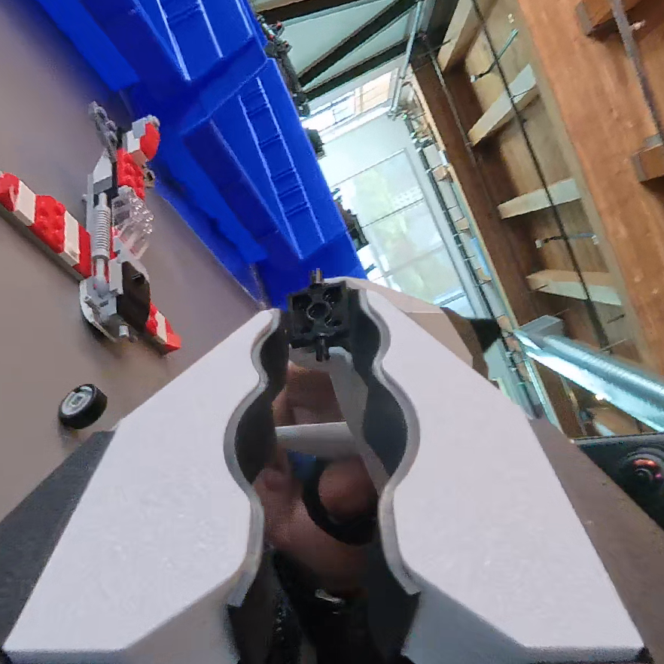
### Determine whether the loose black wheel at (81,403) is located at a distance greater than 10 cm from the camera.
yes

### How far is it from the loose black wheel at (81,403) over to the red-and-white model at (108,237)?
It's about 8.7 cm.

### Can you tell how far the red-and-white model at (108,237) is from the camera?
It's about 24.9 cm away.

### Which is at a greater distance from the camera, point (137,199) or point (284,260)?
That would be point (284,260).

